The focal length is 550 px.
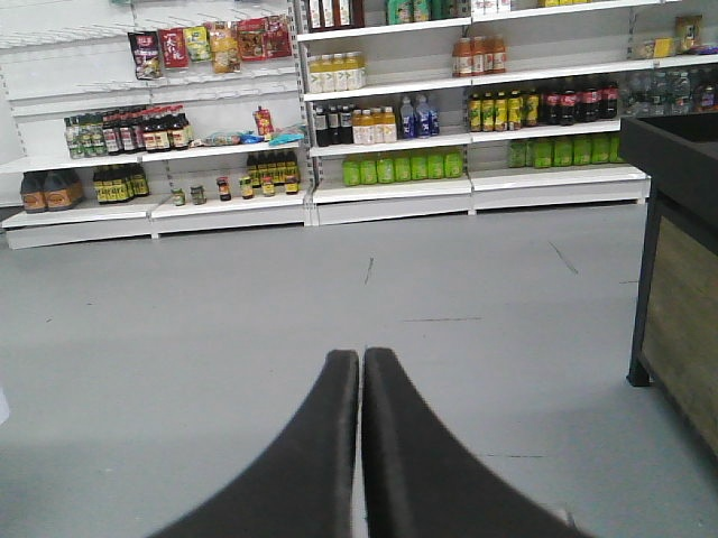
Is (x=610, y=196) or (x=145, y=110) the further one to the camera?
(x=145, y=110)

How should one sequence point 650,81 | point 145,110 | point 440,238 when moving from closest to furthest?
1. point 440,238
2. point 650,81
3. point 145,110

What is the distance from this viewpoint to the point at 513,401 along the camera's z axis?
157.2cm

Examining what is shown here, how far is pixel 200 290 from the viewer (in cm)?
249.1

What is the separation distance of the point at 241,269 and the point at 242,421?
3.849 ft

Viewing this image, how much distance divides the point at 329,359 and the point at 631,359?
67.09 inches

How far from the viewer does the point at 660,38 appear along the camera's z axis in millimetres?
3053

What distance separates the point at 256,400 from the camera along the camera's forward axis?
1.692 meters

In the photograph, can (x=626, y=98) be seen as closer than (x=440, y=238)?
No

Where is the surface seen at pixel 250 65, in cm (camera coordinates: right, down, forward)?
(-61.5, -109.9, 326.4)

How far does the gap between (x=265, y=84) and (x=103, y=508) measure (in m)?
2.545

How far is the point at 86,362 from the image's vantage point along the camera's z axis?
6.597 ft

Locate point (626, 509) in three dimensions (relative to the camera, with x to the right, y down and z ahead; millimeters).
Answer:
(585, 556, 1207)

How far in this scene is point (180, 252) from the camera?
2.976 m

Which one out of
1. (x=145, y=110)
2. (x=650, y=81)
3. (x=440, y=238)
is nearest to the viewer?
(x=440, y=238)

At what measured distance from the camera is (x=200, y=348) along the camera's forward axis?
2.018 meters

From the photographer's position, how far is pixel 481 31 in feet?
10.157

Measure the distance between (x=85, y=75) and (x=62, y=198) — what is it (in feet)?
2.465

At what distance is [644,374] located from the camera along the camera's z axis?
61.90 inches

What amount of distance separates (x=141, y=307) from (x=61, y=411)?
2.297 ft

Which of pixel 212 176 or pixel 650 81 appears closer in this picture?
pixel 650 81

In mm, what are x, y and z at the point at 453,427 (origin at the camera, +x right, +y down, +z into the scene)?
(264, 472, 1497)

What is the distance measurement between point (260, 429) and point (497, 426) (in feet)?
2.131
